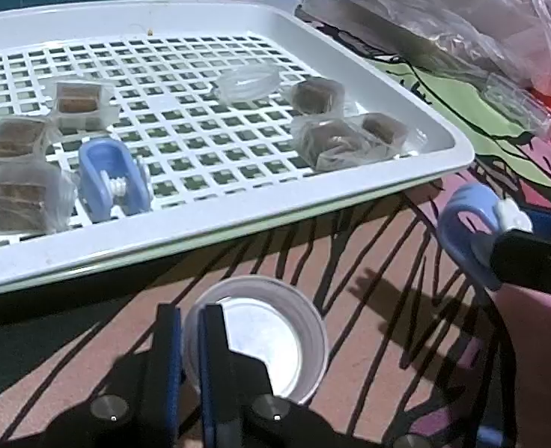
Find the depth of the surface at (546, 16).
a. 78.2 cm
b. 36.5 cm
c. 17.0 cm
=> b. 36.5 cm
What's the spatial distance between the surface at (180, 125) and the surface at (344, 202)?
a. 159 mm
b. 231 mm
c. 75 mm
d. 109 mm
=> d. 109 mm
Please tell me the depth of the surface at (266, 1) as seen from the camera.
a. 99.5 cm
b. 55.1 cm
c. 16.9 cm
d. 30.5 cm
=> b. 55.1 cm
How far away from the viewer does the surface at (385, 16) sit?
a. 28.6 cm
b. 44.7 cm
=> b. 44.7 cm
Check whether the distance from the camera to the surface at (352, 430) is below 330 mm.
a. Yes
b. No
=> a. Yes
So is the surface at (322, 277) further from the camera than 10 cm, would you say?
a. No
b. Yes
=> b. Yes
